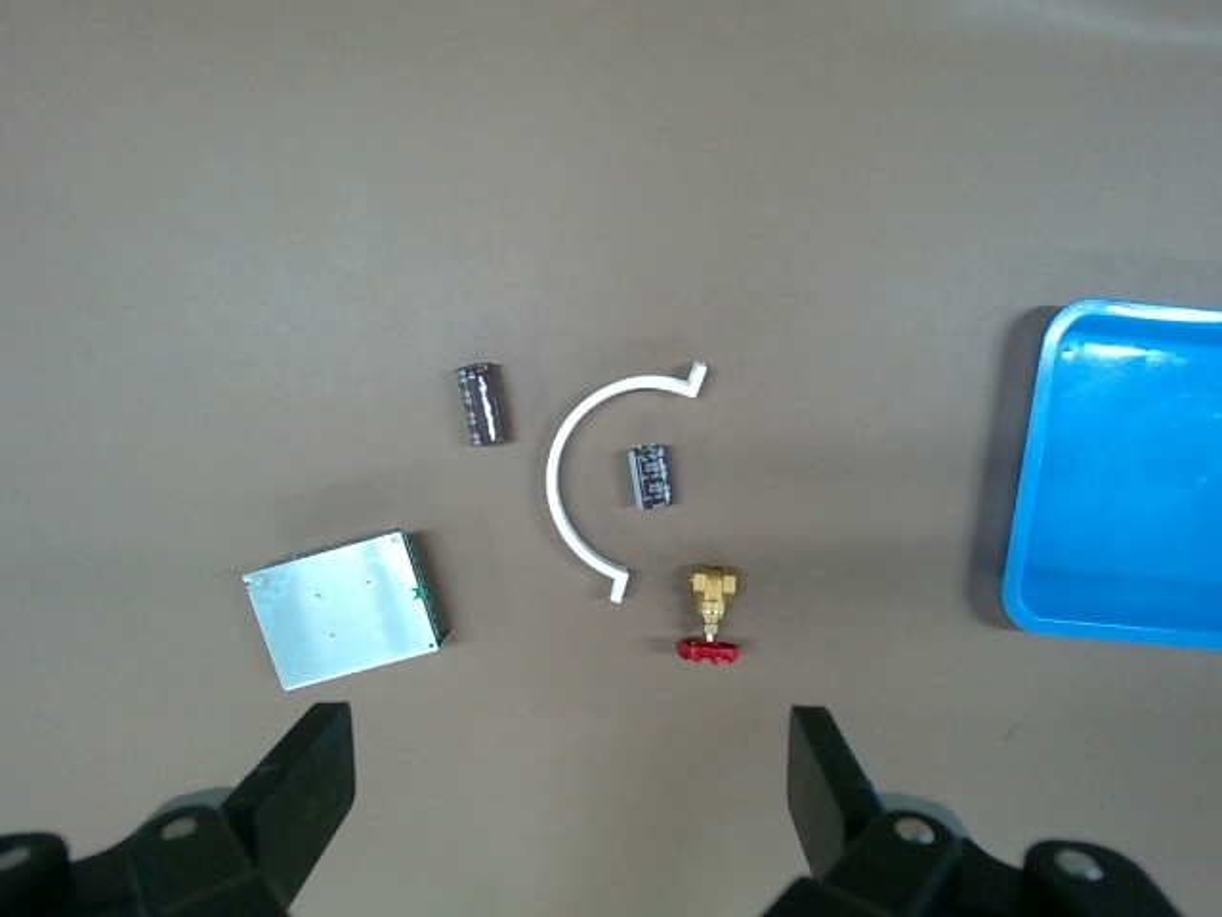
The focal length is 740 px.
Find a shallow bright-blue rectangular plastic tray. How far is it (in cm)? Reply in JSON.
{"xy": [1117, 478], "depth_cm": 59.8}
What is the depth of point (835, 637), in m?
0.616
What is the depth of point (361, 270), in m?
0.577
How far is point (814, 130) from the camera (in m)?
0.566
